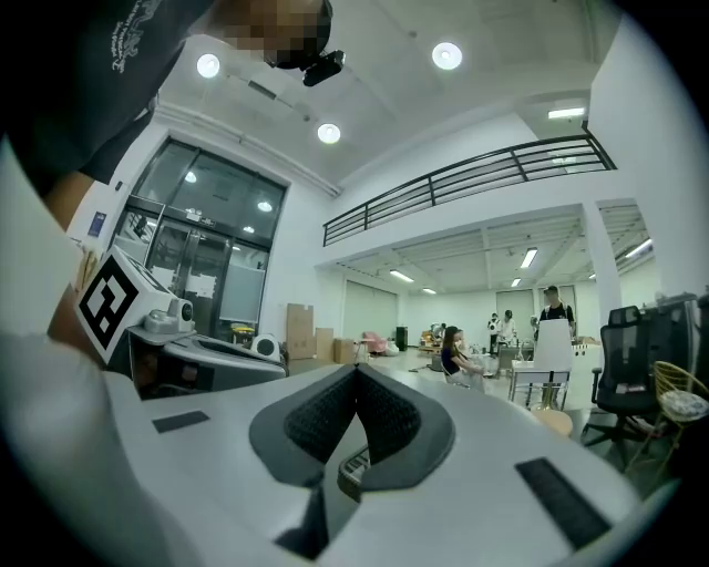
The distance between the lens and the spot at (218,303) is 2.90 metres.
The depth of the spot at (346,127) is 2.96 metres.
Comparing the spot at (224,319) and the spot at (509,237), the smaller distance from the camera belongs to the spot at (509,237).
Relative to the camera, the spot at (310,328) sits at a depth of 3.90 metres.
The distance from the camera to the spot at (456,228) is 2.18 metres.
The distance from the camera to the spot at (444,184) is 2.45 metres.
